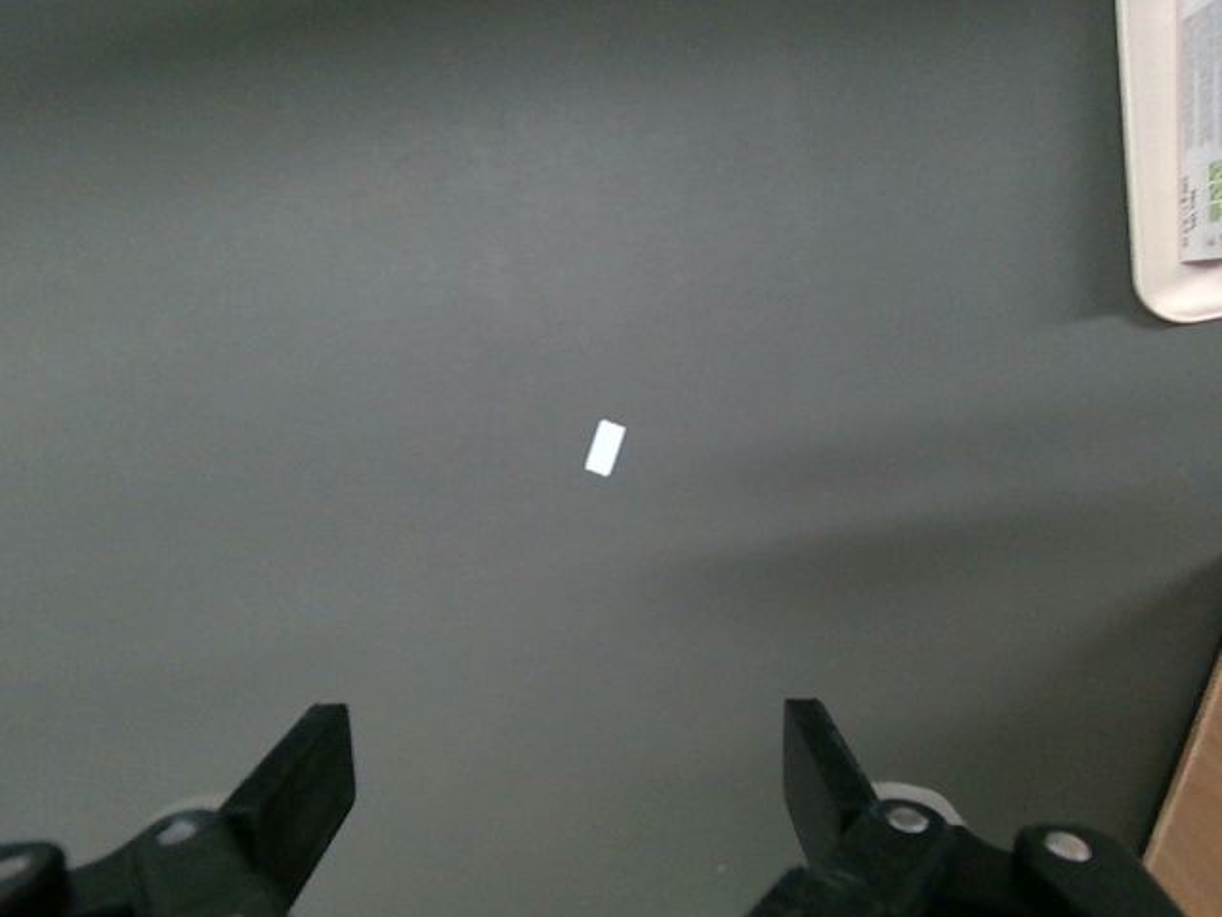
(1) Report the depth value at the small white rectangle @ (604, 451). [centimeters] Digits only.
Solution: 52.3
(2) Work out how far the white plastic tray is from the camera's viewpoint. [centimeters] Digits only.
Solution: 46.3
